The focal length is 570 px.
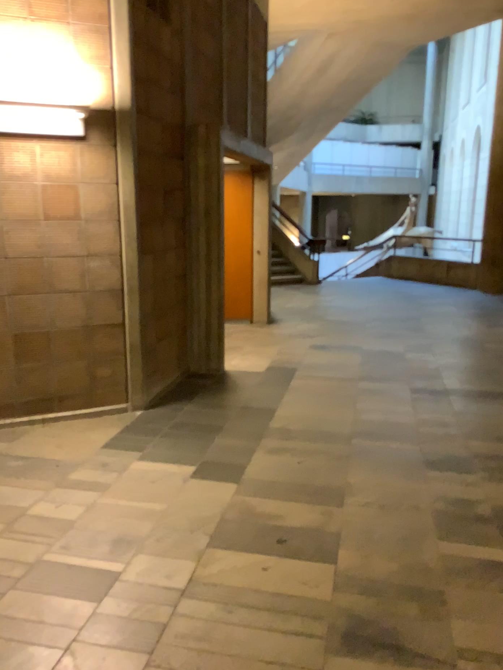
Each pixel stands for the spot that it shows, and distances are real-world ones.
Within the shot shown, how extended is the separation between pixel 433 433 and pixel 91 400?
253cm

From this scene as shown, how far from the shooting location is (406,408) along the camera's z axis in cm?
453

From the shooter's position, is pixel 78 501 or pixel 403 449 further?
pixel 403 449

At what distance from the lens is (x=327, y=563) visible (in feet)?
8.35

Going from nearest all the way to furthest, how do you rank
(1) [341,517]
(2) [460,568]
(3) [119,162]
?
(2) [460,568] < (1) [341,517] < (3) [119,162]

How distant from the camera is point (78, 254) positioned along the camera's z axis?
13.2ft

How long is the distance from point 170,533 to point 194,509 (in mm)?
249

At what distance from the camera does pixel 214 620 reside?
86.2 inches

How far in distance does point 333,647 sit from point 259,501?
107 centimetres

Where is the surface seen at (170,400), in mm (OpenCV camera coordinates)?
(-659, 536, 4622)

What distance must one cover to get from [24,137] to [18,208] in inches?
18.1

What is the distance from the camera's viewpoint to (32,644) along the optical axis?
206cm

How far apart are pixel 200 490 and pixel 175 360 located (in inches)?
73.8

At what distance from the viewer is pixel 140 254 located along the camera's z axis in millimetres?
4285

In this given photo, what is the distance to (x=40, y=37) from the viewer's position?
363 cm

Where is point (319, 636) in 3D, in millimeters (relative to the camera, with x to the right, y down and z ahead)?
(253, 1119, 2115)

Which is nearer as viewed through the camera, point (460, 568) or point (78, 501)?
point (460, 568)

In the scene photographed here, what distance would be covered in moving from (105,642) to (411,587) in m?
1.25

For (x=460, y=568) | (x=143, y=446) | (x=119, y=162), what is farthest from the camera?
(x=119, y=162)

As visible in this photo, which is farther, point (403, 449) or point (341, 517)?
point (403, 449)

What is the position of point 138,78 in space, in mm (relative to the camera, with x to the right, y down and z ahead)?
(-805, -1821, 4001)

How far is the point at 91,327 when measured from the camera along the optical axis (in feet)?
13.7

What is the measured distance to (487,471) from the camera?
11.4 ft
